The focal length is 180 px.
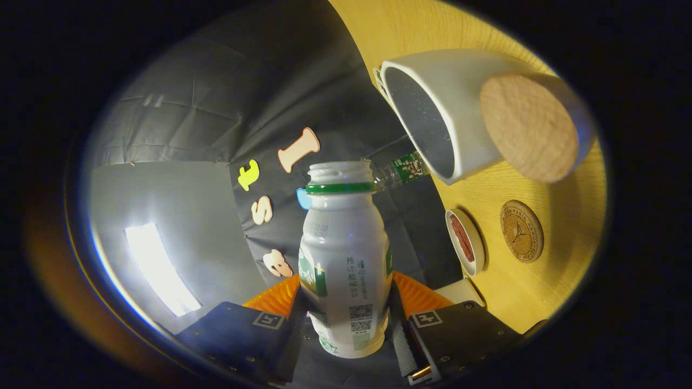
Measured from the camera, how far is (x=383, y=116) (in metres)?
0.748

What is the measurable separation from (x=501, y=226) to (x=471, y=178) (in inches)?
4.52

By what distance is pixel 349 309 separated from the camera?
0.087 meters

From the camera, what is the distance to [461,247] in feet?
1.249

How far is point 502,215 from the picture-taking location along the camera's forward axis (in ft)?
0.569

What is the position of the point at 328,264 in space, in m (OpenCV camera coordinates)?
(-0.011, 0.037, 0.085)

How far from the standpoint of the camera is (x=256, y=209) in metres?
1.150

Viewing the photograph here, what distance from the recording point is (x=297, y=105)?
87.2 cm

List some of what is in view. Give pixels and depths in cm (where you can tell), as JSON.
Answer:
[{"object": "cup", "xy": [432, 102]}, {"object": "flat grey rectangular panel", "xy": [178, 216]}, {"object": "worktop", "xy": [562, 216]}, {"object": "bottle", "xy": [346, 259], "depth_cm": 8.5}, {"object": "bright white oblong glare", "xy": [159, 270]}, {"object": "coaster", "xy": [521, 231]}]

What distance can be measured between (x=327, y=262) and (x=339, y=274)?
1.0 centimetres

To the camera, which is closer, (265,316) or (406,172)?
(265,316)

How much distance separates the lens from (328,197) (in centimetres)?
9.1

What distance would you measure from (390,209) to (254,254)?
1126 mm

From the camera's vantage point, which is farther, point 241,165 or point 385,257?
point 241,165

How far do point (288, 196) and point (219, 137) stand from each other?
2.810 feet

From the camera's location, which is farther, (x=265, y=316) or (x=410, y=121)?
(x=410, y=121)

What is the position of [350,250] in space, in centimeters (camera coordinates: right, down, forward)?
(-0.1, 2.8, 8.5)

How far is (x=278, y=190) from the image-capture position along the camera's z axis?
1.040m
